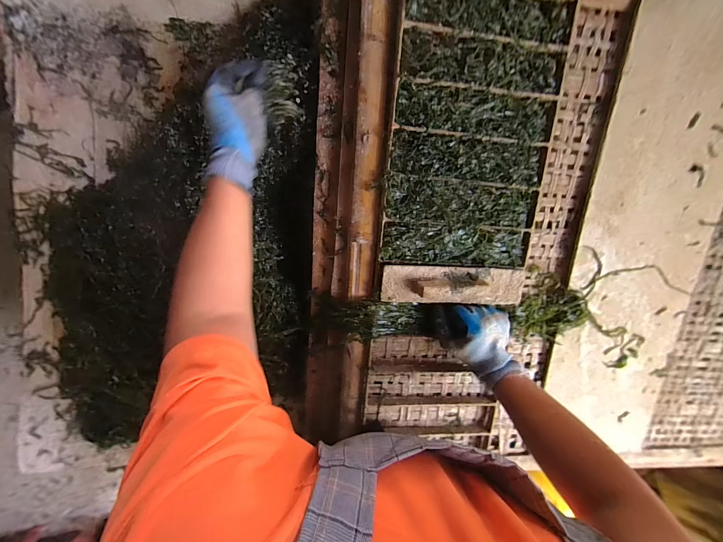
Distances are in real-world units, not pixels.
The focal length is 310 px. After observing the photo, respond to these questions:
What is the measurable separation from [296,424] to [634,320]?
63.6 cm

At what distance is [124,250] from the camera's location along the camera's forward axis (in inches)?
16.79

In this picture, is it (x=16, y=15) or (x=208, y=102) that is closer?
(x=208, y=102)

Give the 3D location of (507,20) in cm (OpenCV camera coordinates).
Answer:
(18.4, -31.4, 39.4)

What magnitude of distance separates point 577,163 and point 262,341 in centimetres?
55.9

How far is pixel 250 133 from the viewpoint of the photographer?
39.1cm

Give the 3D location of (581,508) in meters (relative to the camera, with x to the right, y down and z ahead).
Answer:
(0.233, 0.251, 0.332)

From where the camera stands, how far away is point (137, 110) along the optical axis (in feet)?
1.833

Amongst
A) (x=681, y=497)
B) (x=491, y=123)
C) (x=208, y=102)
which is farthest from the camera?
(x=681, y=497)

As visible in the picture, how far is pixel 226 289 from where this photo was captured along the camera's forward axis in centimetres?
33.6

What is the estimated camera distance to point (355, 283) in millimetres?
466

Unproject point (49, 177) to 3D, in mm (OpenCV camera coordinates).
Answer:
(-512, -153, 517)

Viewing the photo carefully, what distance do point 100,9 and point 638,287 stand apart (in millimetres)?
1009

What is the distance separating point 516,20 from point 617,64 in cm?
17.3

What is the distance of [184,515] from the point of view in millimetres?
165

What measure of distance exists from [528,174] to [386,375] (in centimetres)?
37.4

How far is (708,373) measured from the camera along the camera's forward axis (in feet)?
2.005

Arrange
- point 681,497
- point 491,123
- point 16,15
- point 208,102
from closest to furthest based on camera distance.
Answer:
point 208,102, point 491,123, point 16,15, point 681,497

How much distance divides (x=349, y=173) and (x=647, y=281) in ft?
1.763

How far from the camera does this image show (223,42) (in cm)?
54.8

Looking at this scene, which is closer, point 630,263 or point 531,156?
point 531,156

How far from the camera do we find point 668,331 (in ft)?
1.879

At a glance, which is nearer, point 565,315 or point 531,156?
point 531,156
